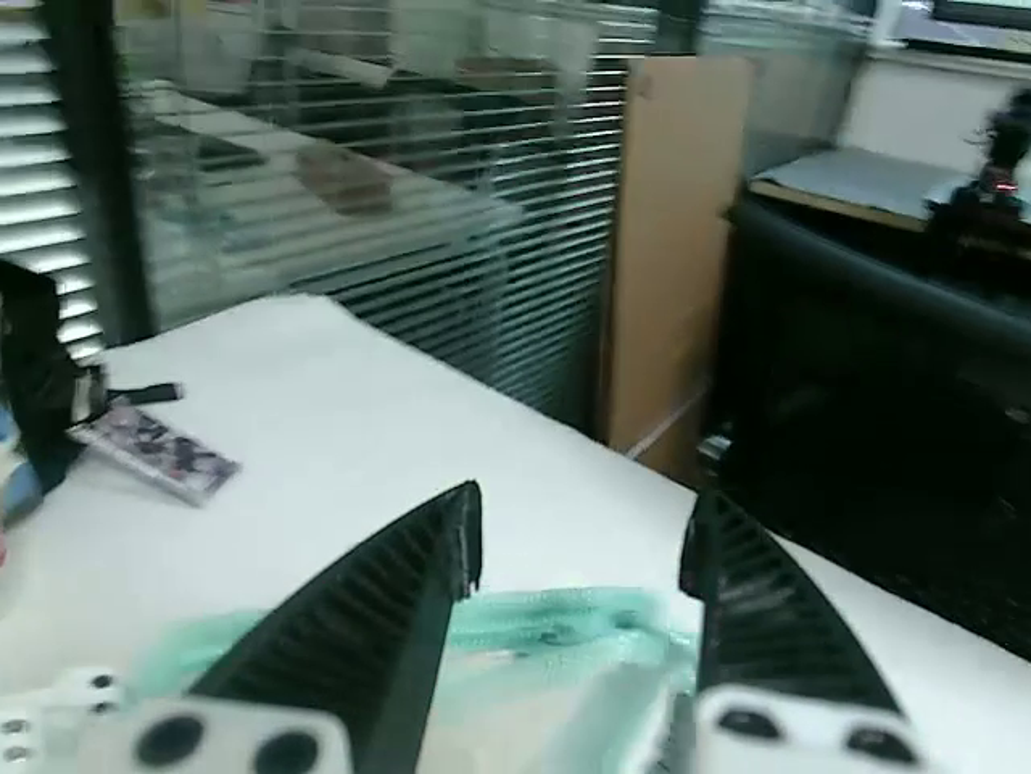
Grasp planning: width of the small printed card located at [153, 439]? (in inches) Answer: 1.7 inches.
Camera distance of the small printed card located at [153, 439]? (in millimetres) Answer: 501 millimetres.
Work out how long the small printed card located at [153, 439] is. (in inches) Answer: 3.7 inches.
